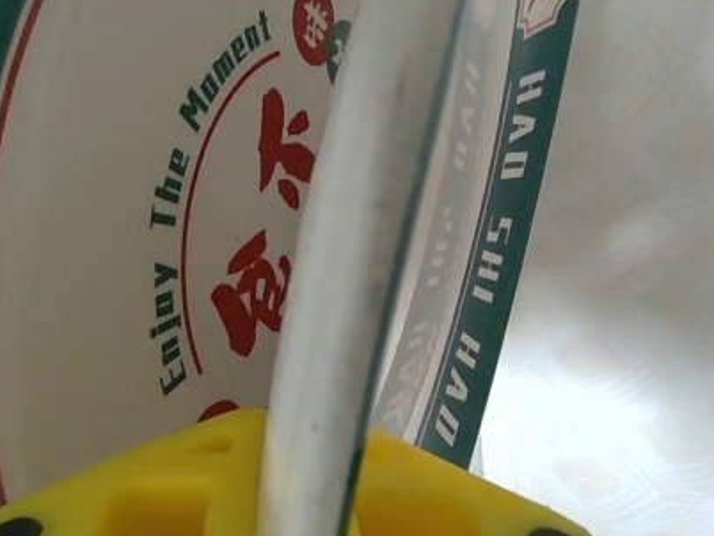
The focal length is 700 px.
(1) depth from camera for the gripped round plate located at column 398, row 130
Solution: about 5 cm
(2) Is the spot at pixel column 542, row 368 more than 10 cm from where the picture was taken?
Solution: yes
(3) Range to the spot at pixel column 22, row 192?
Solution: about 8 cm
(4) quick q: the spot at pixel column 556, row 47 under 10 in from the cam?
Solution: yes
